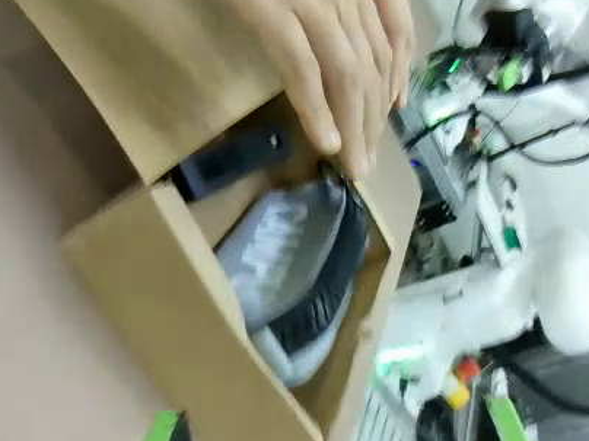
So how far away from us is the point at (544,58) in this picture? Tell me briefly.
Somewhere near 22.3 inches.
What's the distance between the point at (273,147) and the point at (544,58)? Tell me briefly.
Estimated: 14.6 inches.
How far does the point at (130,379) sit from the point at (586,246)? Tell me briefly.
Estimated: 27.8 inches.
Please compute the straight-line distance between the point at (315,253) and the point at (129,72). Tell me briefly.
Straight line: 6.6 inches.
